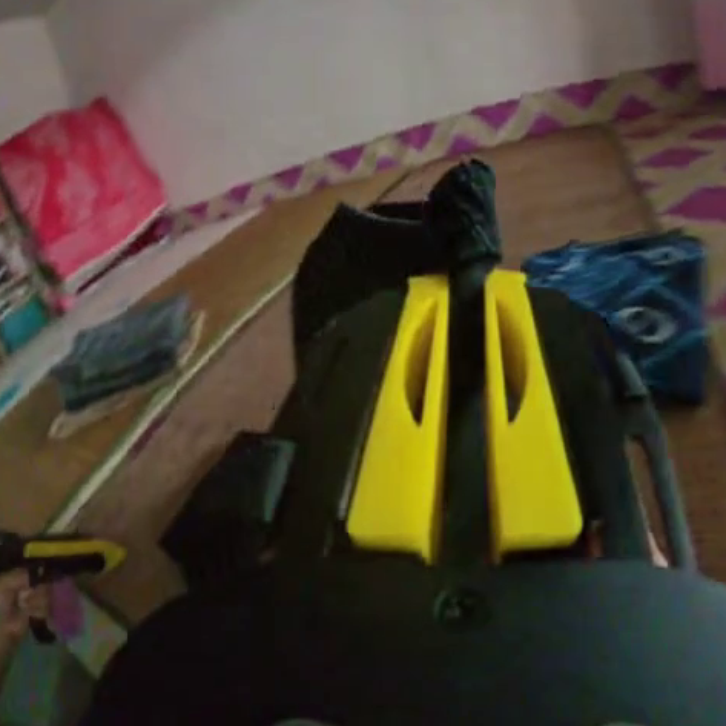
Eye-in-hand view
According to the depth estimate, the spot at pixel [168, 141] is two hundred seventy-one centimetres from the camera.
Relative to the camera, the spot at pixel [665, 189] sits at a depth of ninety-three centimetres.
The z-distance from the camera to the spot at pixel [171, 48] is two hundred twenty-five centimetres.
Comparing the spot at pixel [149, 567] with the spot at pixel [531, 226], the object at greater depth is the spot at pixel [531, 226].
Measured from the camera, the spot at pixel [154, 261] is two hundred fifty-nine centimetres away.
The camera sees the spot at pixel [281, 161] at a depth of two hundred fifty centimetres.
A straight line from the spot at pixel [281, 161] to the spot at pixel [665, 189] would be two hundred twenty-two centimetres long.
